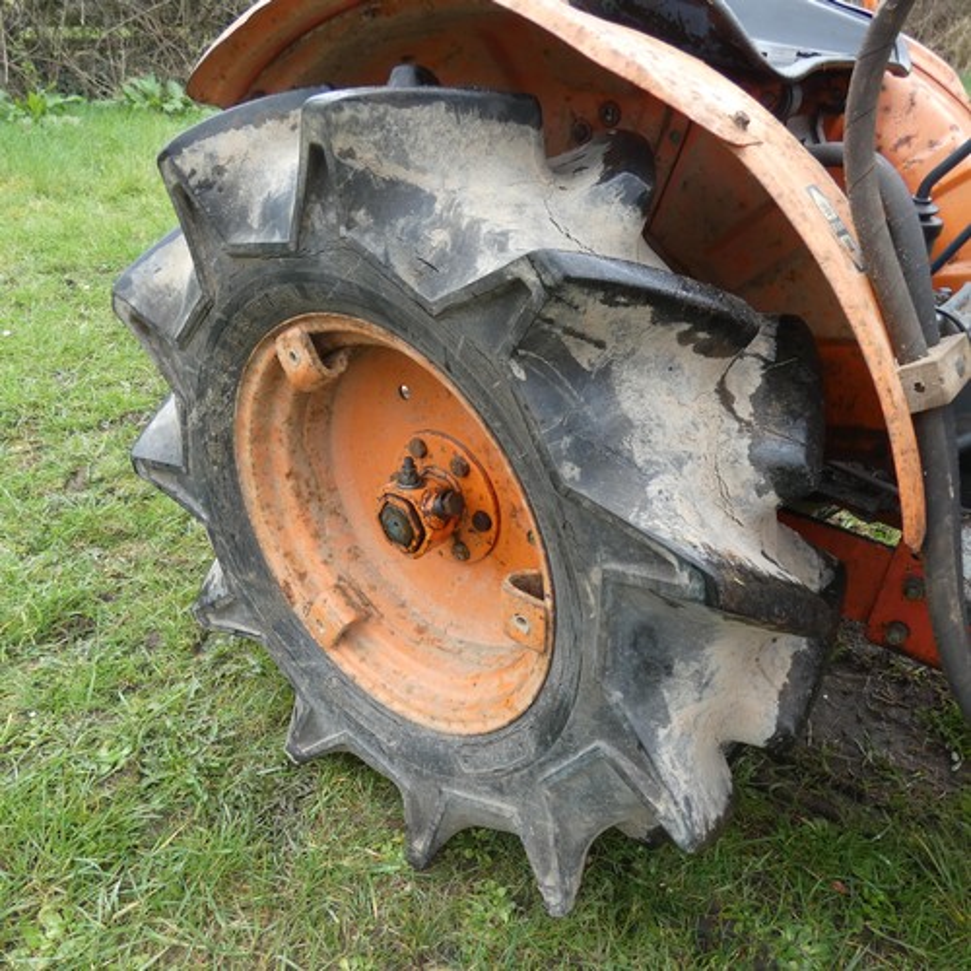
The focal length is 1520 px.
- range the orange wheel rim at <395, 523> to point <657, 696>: 0.39 meters
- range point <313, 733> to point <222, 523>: 0.27 meters
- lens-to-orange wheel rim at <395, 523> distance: 1.64 meters
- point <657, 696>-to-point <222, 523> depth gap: 0.35 meters
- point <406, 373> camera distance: 1.66 meters
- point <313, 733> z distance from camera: 1.77 meters
